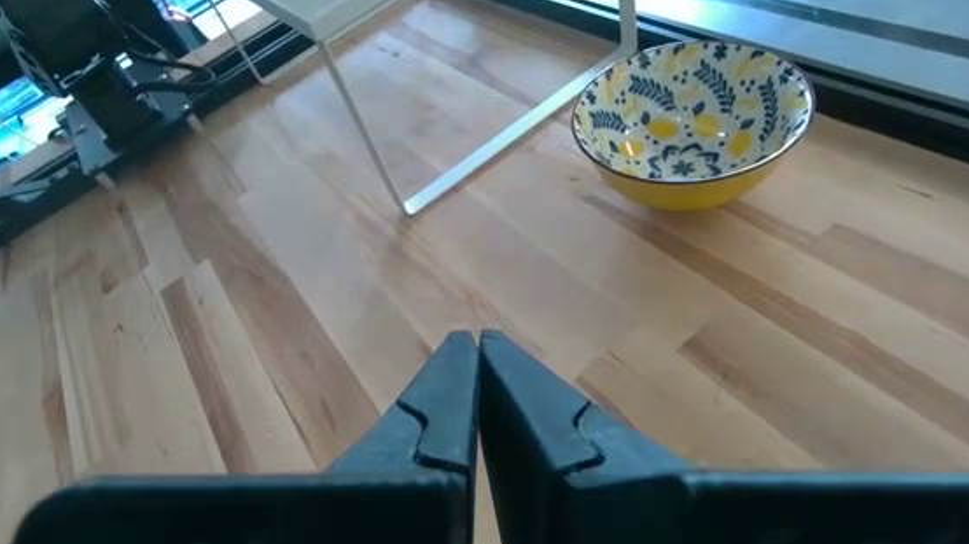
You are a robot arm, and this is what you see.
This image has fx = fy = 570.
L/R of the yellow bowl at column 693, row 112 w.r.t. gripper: Right.
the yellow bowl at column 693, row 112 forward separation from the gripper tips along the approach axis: 10 in.
